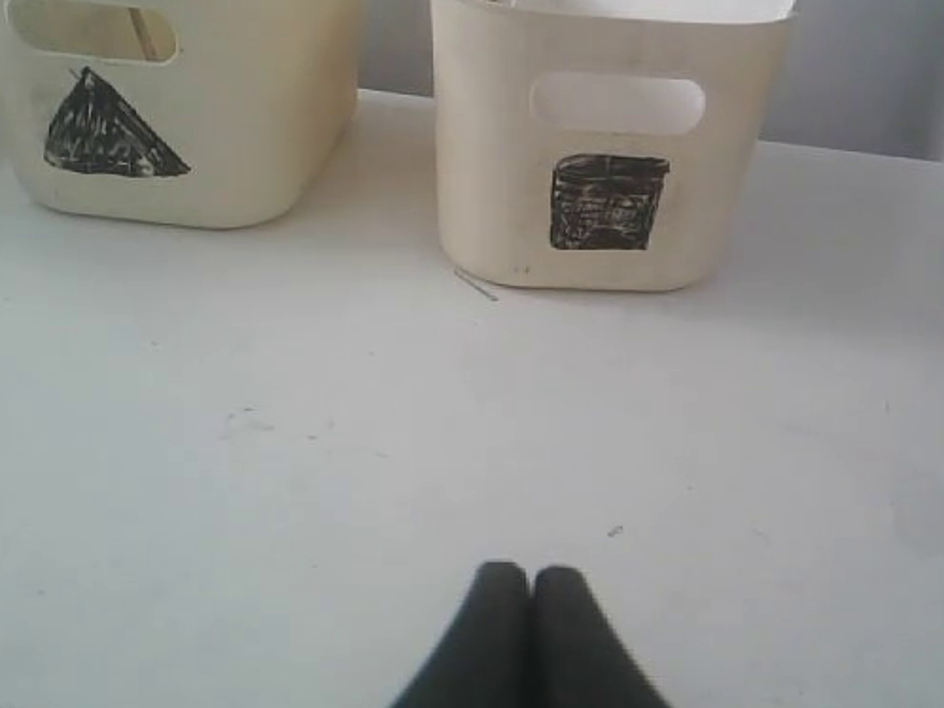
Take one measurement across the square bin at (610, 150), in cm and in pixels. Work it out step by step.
Real span ≈ 15.9 cm
Opposite edges: (436, 126), (759, 126)
Apparent span = 759 - 436 = 323 px
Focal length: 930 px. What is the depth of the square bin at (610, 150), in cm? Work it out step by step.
Distance = focal length · real span / apparent span = 930 · 15.9 / 323 = 45.8 cm
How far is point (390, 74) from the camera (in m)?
0.766
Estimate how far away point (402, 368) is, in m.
0.443
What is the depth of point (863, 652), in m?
0.323
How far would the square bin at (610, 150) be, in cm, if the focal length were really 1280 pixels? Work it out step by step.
Distance = focal length · real span / apparent span = 1280 · 15.9 / 323 = 63.0 cm
